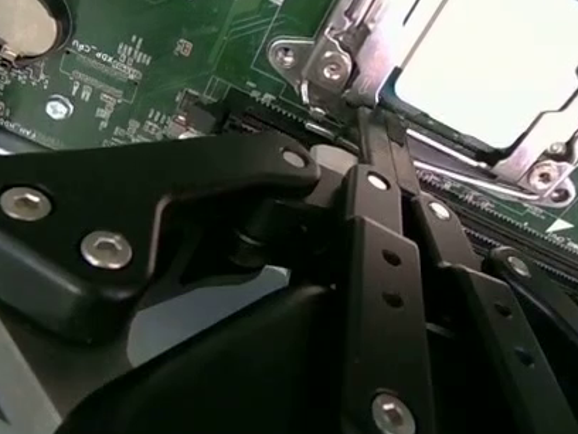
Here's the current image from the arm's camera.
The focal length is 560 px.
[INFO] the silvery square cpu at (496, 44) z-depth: 5.3 in
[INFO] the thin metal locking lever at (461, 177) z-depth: 6.5 in
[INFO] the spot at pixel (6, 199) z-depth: 2.9 in
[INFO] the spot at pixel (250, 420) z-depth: 2.6 in
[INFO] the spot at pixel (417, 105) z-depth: 5.8 in
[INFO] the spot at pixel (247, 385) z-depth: 2.7 in
